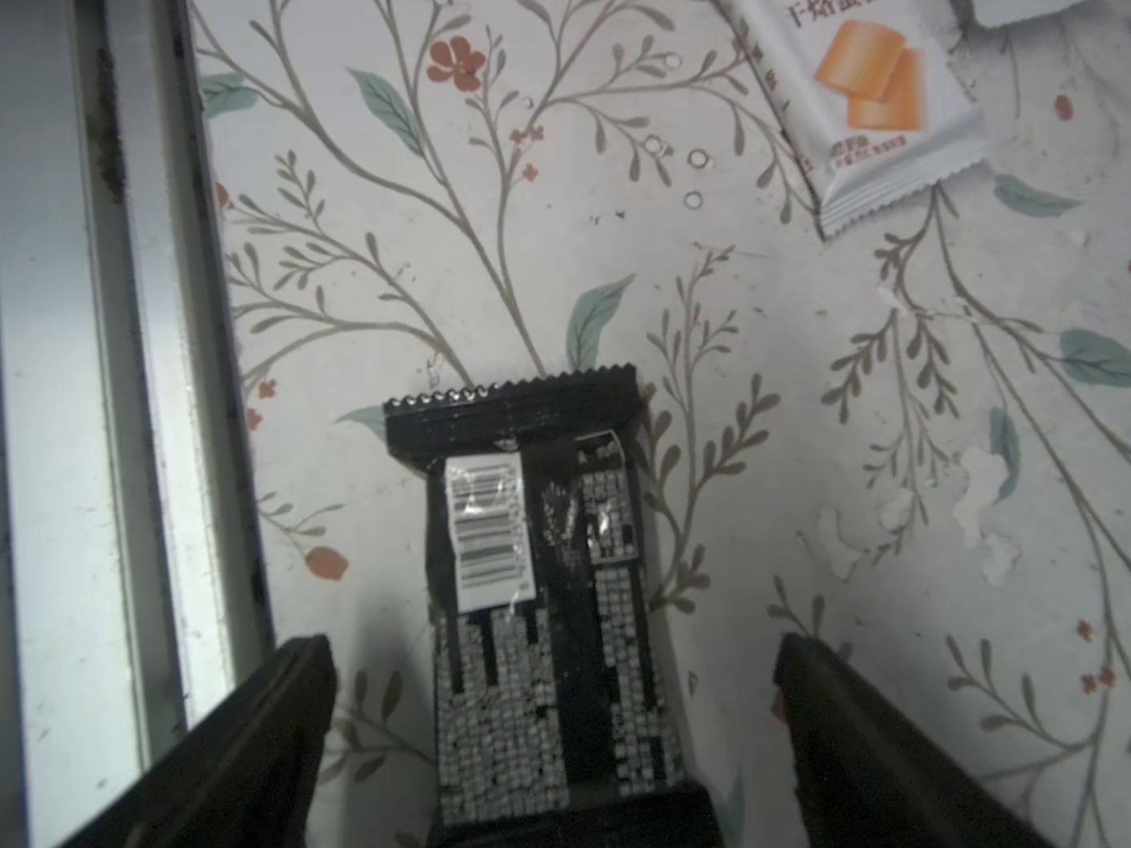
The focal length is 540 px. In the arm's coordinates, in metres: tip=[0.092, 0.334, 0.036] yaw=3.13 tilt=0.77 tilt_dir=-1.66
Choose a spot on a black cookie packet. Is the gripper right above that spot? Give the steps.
Black cookie packet: pixel (539, 603)
Spot straight below the gripper: (552, 661)
Error right in the image ≈ -0.003 m
Error up in the image ≈ 0.010 m
Image right, in the arm's axes = (cos(yaw), sin(yaw)) = (cos(3.13), sin(3.13)) = (-1.000, 0.012)
Image up, in the arm's axes = (-sin(yaw), cos(yaw)) = (-0.012, -1.000)
Move = error right * image right + error up * image up = -0.003 * (-1.000, 0.012) + 0.010 * (-0.012, -1.000) = (0.003, -0.010) m
Target = tip + move = (0.092, 0.334) + (0.003, -0.010) = (0.095, 0.324) m
Length of the move = sqrt(0.003^2 + (-0.010)^2) = 0.010 m
Lined up (within 0.02 m)? 0.010 < 0.02, so yes
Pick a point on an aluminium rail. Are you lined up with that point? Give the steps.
Aluminium rail: pixel (37, 309)
Spot straight below the gripper: (552, 661)
Error right in the image ≈ -0.119 m
Error up in the image ≈ 0.067 m
Image right, in the arm's axes = (cos(yaw), sin(yaw)) = (cos(3.13), sin(3.13)) = (-1.000, 0.012)
Image up, in the arm's axes = (-sin(yaw), cos(yaw)) = (-0.012, -1.000)
Move = error right * image right + error up * image up = -0.119 * (-1.000, 0.012) + 0.067 * (-0.012, -1.000) = (0.118, -0.068) m
Target = tip + move = (0.092, 0.334) + (0.118, -0.068) = (0.210, 0.266) m
Length of the move = sqrt(0.118^2 + (-0.068)^2) = 0.136 m
Lined up (within 0.02 m)? 0.136 >= 0.02, so no
